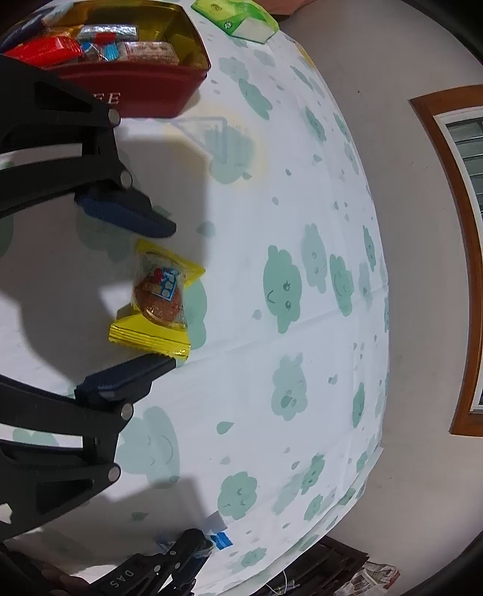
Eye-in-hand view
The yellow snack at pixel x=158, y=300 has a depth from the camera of 10 centimeters.
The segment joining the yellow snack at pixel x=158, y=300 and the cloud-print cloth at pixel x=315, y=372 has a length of 17 centimeters.
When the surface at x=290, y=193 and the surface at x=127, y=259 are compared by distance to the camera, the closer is the surface at x=127, y=259.
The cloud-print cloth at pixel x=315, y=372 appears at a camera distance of 20 centimeters.
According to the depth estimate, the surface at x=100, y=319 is 11 centimeters from the camera.
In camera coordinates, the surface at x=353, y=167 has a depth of 30 centimeters.
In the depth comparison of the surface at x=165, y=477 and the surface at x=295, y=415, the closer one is the surface at x=165, y=477.
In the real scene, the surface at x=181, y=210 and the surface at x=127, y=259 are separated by 5 centimeters, point to point.
